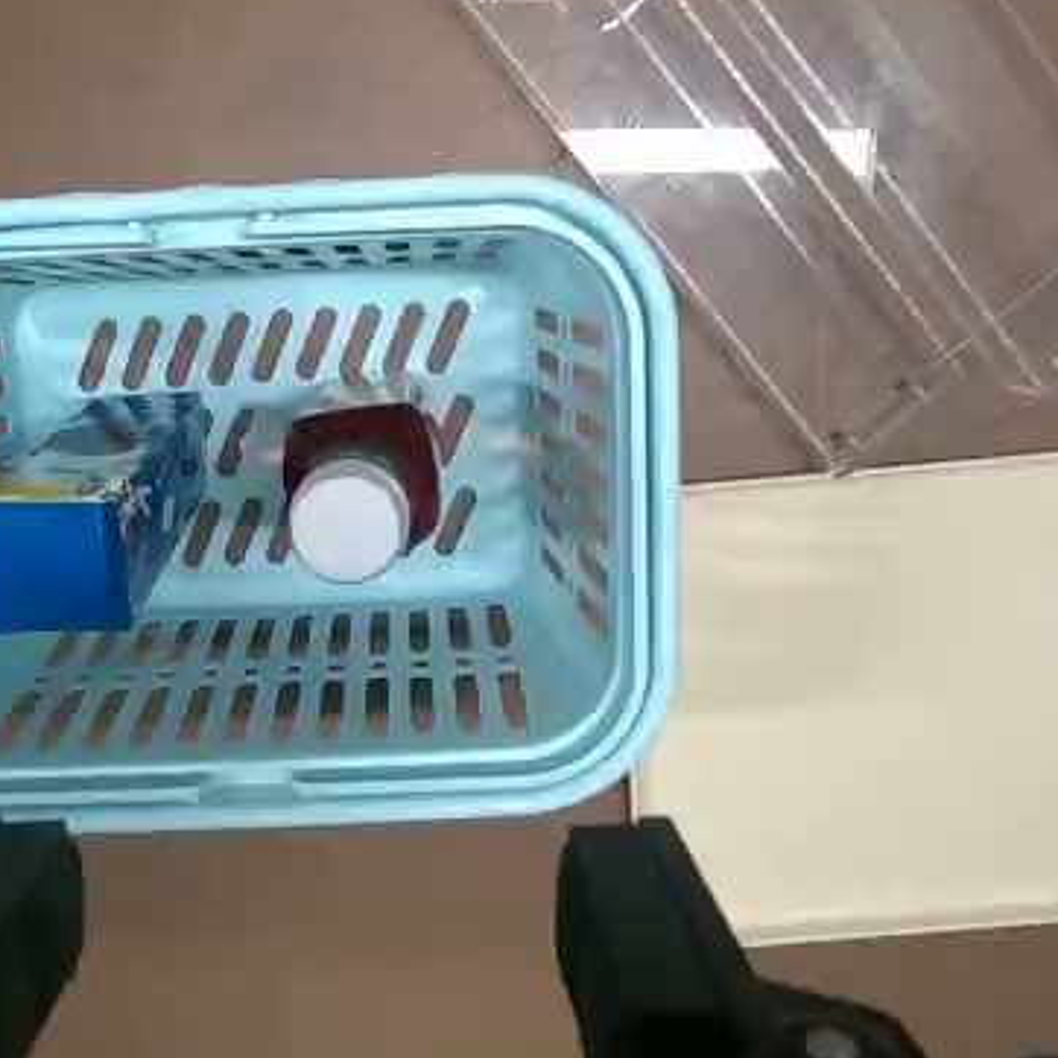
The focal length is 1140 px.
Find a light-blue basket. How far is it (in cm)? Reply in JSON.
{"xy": [486, 682], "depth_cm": 48.6}
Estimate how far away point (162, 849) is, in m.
0.63
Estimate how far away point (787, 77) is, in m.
0.53
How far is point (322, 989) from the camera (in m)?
0.64
